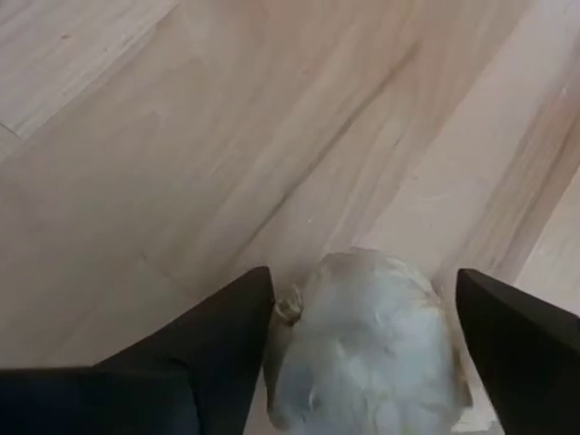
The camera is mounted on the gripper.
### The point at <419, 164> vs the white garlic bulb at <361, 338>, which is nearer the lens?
The white garlic bulb at <361, 338>.

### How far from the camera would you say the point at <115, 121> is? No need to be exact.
~12 cm.

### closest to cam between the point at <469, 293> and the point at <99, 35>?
The point at <469, 293>.

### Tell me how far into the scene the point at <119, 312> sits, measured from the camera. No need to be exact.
~10 cm.

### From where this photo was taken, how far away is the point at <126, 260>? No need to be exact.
~11 cm.

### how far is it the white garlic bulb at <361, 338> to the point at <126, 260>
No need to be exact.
~7 cm.

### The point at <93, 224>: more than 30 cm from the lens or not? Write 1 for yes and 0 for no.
0

